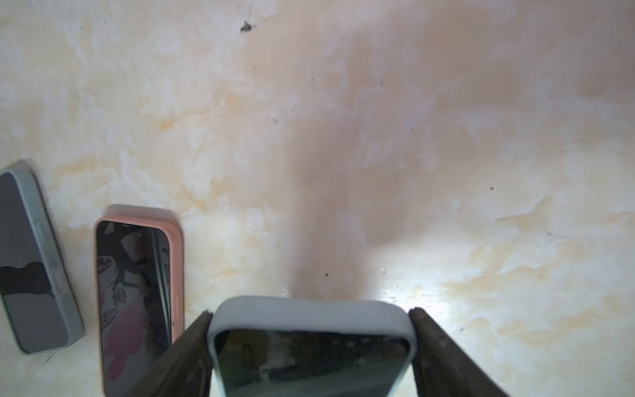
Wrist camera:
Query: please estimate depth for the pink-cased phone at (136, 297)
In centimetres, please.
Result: 18.4cm
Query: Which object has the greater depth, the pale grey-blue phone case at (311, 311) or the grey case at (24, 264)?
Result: The grey case
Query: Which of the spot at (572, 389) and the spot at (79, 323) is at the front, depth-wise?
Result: The spot at (572, 389)
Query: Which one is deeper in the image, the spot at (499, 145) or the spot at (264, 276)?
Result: The spot at (264, 276)
